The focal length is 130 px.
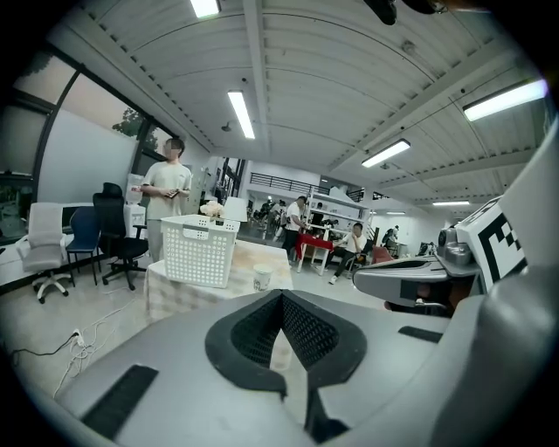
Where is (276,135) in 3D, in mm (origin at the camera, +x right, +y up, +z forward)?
(-66, 2061, 2683)

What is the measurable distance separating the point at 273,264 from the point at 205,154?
4.150 meters

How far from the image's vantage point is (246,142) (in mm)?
3213

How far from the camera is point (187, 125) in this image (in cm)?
220.9

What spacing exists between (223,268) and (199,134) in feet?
12.847

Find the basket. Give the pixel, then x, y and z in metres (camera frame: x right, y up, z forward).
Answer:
(202, 250), at (-0.240, -0.077, 0.374)

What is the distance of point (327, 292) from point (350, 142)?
2.967m

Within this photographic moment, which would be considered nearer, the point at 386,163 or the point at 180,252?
the point at 180,252

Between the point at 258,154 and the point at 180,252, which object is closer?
the point at 180,252

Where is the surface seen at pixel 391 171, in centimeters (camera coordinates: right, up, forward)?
(300.2, 144.7, 275.5)

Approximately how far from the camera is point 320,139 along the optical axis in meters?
2.498

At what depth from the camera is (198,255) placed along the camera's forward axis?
37.3 centimetres

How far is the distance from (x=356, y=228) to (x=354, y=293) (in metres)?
1.383

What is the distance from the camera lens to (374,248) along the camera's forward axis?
114.96 inches

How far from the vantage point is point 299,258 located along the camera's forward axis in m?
2.589

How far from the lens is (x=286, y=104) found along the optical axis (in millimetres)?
1679

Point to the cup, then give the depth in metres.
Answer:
(261, 278), 0.436 metres

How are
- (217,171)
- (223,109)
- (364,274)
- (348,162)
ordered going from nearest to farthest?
(364,274) < (223,109) < (348,162) < (217,171)

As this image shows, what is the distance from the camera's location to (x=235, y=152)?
144.39 inches
